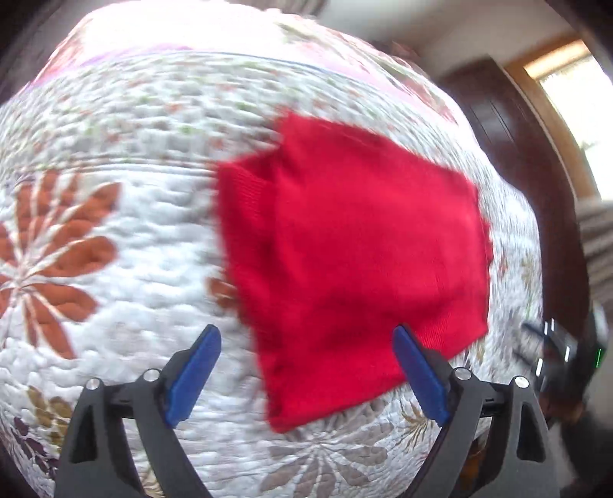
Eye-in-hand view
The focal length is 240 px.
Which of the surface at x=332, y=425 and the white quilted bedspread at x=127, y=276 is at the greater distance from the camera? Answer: surface at x=332, y=425
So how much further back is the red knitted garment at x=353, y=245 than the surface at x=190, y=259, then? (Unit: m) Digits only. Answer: 0.053
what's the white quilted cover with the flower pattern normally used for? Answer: it's normally spread over a bed to cover it and keep people warm.
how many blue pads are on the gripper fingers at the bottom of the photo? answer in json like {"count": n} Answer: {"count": 2}
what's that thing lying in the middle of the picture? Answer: it's a folded red piece of clothing.
